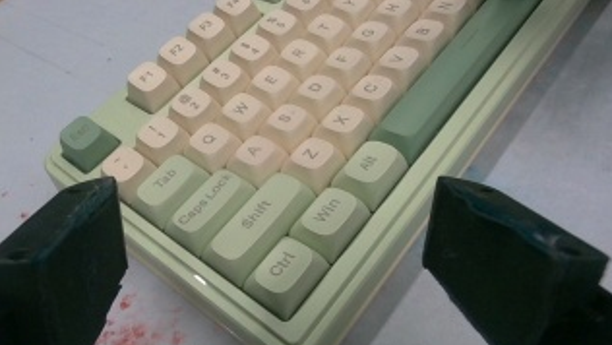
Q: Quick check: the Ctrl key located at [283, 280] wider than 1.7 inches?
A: nope
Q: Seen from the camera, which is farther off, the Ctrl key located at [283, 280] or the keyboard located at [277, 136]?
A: the keyboard
